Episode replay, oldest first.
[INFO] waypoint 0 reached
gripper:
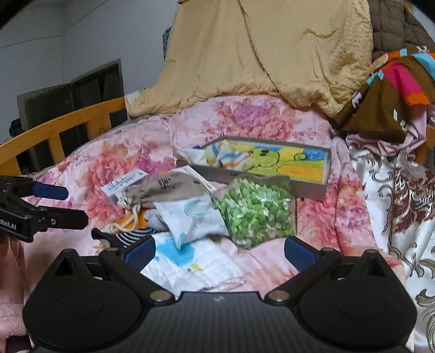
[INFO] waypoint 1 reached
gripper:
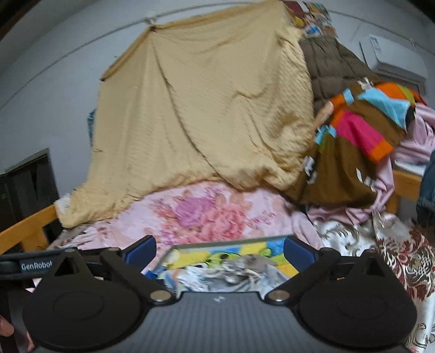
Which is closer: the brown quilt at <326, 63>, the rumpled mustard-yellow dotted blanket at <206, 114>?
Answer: The brown quilt.
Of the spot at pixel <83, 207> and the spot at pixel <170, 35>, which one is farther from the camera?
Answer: The spot at pixel <170, 35>.
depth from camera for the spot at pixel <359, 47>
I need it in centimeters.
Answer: 96.0 centimeters.
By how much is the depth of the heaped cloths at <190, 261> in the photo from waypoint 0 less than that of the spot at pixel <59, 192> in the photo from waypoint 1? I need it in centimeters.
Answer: 99.4 centimeters.
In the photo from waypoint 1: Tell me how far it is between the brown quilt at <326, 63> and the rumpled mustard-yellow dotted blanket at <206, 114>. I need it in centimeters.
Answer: 58.6 centimeters.
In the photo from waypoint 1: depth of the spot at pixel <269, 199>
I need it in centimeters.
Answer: 66.9 centimeters.
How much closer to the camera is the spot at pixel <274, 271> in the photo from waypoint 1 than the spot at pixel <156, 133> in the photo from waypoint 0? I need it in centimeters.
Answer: 29.7 centimeters.
